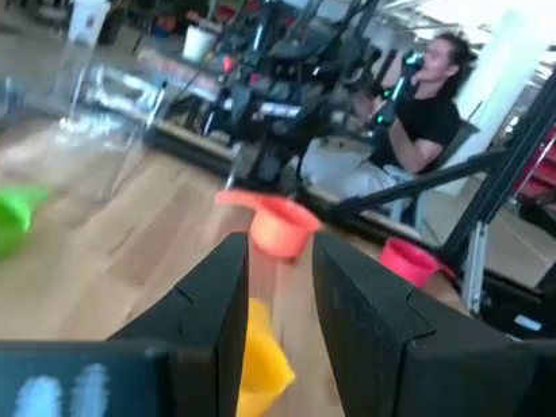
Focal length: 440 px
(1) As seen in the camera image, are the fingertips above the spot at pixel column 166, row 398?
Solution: yes
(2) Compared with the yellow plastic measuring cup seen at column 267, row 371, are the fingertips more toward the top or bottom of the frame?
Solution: top
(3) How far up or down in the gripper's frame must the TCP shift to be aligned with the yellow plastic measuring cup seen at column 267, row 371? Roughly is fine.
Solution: 8 in down
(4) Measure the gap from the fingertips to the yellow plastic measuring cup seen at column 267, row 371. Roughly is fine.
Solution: 10 in
